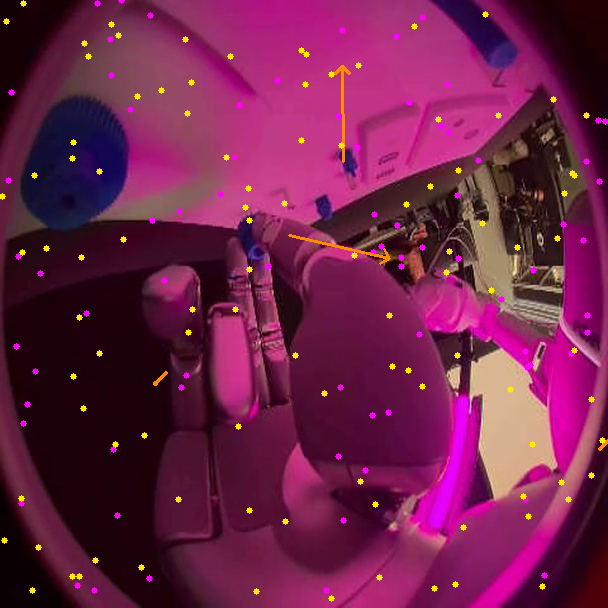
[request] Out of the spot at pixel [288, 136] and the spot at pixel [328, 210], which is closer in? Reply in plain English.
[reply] The nearer to the camera, of the spot at pixel [288, 136] and the spot at pixel [328, 210], is the spot at pixel [288, 136].
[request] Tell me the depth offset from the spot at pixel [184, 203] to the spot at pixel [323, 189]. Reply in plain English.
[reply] With the spot at pixel [184, 203] set to zero depth, the spot at pixel [323, 189] sits at 8.3 centimetres.
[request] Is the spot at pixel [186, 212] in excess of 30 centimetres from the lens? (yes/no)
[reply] no
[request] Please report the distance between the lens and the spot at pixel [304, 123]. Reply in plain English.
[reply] The spot at pixel [304, 123] has a depth from the camera of 9.4 centimetres.
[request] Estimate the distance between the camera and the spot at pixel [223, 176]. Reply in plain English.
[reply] The spot at pixel [223, 176] has a depth from the camera of 11.7 centimetres.
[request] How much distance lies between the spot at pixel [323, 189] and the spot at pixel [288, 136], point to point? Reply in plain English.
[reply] The actual distance between the spot at pixel [323, 189] and the spot at pixel [288, 136] is close to 11.0 centimetres.
